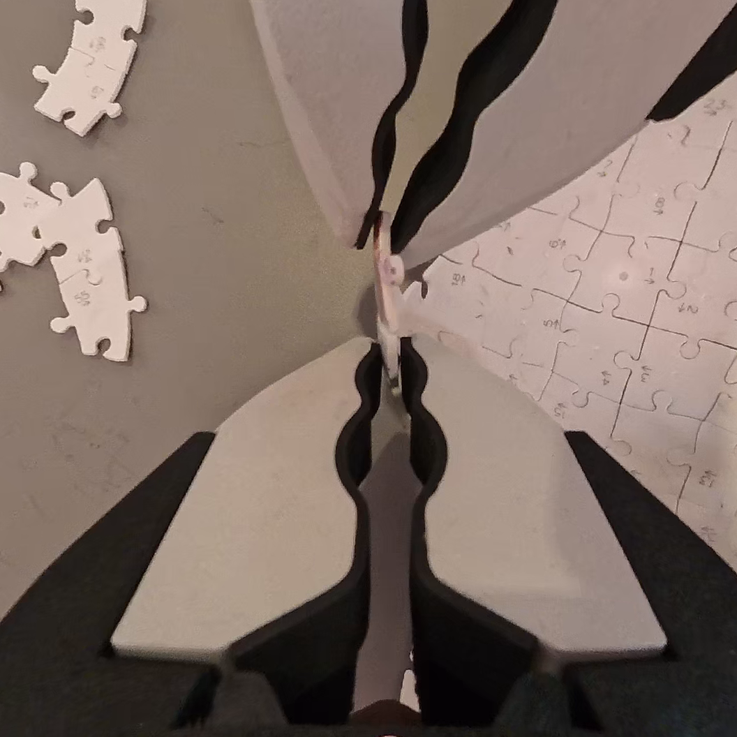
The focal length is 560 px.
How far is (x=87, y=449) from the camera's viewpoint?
8.20 inches

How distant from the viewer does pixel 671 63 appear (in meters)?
0.076

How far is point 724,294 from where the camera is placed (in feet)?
0.538

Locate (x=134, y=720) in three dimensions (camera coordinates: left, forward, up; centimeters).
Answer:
(2.3, 5.7, -3.5)

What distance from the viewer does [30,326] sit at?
0.217 m

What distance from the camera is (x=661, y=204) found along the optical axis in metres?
0.164

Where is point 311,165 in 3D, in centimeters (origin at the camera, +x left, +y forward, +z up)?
(0.9, 10.5, 3.7)

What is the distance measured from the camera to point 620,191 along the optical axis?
165 millimetres

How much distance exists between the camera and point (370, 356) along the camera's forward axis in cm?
11.5

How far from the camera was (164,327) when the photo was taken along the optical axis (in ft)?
0.691

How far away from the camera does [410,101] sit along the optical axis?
21.0 centimetres
